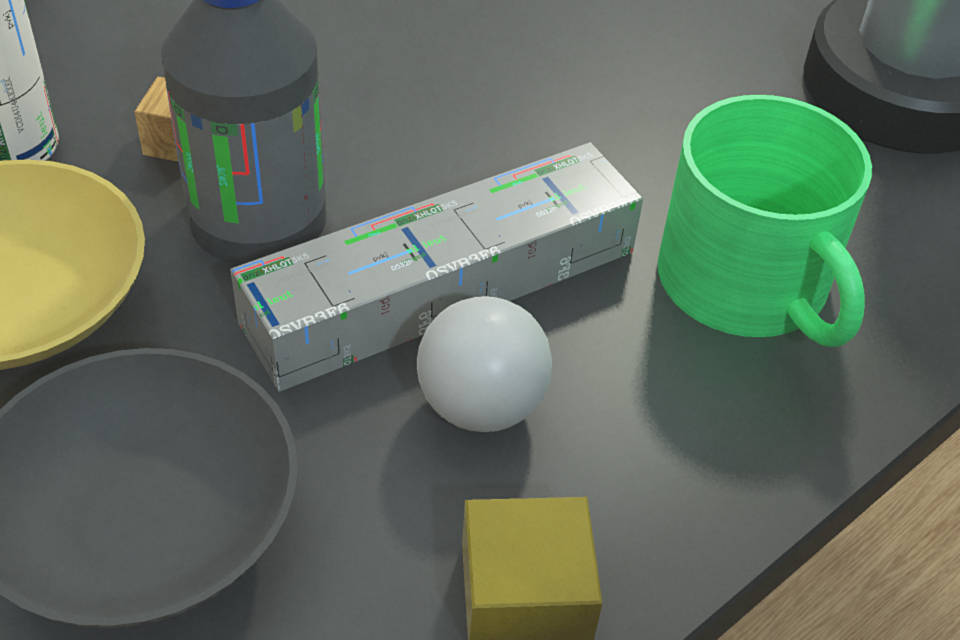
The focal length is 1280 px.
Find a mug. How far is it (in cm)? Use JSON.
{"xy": [755, 249], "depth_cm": 55.3}
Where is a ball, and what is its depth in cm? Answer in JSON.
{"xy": [484, 364], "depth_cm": 51.0}
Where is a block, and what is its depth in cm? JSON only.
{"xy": [530, 569], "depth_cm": 46.8}
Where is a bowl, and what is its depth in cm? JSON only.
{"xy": [138, 486], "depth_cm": 51.8}
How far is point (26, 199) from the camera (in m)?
0.607
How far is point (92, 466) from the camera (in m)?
0.524
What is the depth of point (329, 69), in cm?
71.1
